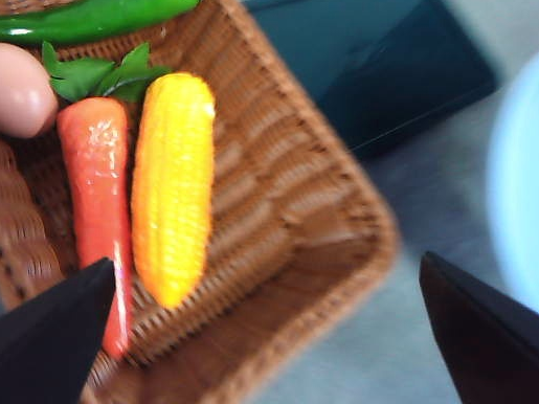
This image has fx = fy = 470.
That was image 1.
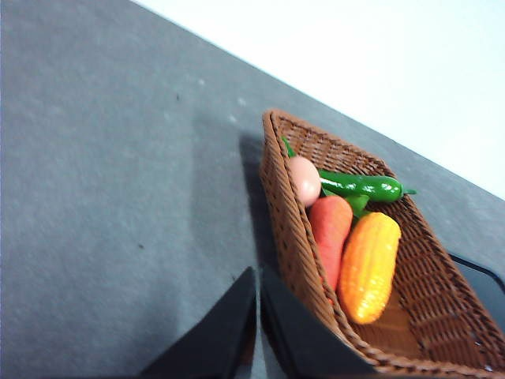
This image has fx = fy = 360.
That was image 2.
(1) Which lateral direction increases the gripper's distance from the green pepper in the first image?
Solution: right
